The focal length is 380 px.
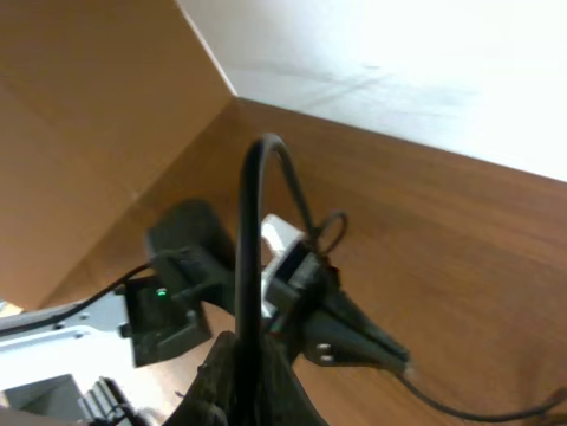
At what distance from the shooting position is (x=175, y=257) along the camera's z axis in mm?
294

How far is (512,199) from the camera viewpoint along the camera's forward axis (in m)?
0.656

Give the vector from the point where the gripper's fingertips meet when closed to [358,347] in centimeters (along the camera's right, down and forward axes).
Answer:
(6.5, 6.8, 20.4)

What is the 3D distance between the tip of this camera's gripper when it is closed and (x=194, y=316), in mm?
268

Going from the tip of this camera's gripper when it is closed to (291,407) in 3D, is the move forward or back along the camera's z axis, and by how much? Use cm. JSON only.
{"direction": "back", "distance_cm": 3.5}

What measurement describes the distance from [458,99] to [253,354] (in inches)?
26.19

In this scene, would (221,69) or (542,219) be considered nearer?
(542,219)

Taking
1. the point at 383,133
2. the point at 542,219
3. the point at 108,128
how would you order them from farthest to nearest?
1. the point at 108,128
2. the point at 383,133
3. the point at 542,219

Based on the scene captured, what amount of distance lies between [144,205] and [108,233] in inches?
4.91

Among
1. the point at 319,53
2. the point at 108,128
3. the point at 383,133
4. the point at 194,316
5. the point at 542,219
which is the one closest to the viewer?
the point at 194,316

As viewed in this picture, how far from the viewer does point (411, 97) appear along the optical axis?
0.705 m

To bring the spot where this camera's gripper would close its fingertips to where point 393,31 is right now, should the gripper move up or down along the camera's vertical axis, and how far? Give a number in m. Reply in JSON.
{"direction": "up", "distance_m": 0.321}

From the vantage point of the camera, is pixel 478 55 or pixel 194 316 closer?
pixel 194 316

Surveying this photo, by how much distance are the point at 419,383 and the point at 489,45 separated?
0.472 meters

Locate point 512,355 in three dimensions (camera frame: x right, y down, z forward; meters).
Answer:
(0.301, 0.189, 0.530)

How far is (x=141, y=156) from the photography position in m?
1.002

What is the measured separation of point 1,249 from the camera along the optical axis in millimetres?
832

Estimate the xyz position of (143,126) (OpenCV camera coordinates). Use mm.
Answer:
(-368, -228, 978)

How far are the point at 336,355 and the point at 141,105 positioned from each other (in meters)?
0.850

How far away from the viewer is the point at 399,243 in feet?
2.238

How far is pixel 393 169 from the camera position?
30.64 inches

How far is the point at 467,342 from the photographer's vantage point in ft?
1.828

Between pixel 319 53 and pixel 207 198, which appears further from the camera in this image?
pixel 207 198

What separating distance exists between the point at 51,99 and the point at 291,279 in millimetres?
802

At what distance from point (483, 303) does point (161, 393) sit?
1.819 ft

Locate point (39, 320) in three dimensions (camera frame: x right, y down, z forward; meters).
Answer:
(-0.212, 0.093, 0.315)

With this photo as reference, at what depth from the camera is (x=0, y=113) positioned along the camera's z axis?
74.4cm
